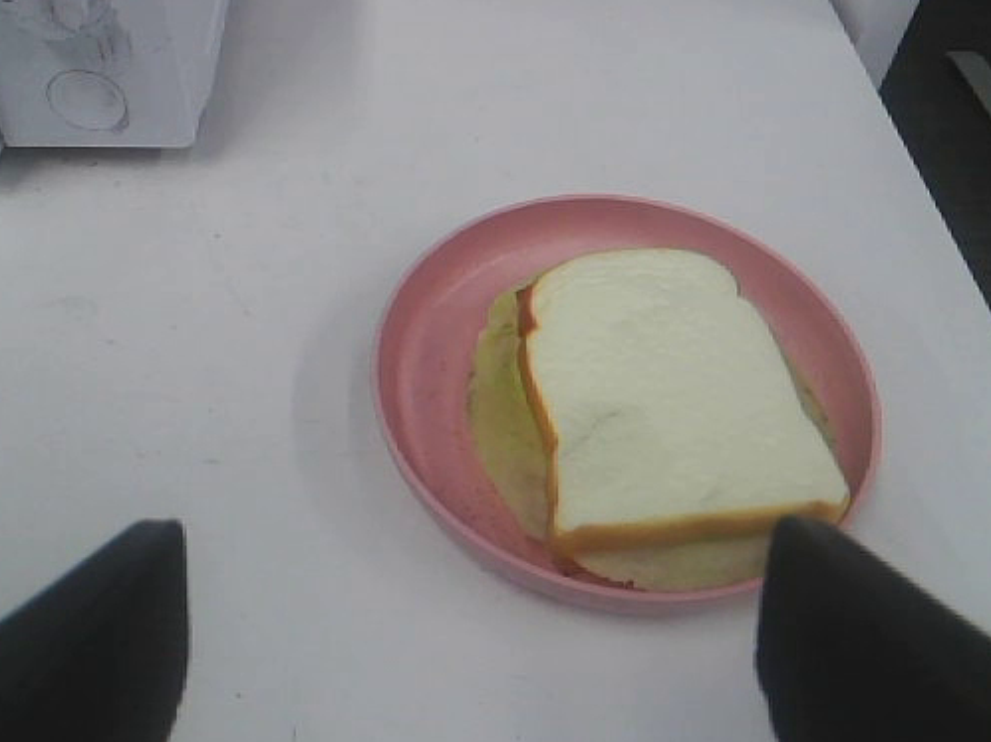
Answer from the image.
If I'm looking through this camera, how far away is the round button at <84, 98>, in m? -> 0.480 metres
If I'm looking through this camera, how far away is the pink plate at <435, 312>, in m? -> 0.451 metres
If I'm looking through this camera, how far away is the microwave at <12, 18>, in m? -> 0.445 metres
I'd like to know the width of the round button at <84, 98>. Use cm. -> 3.6 centimetres
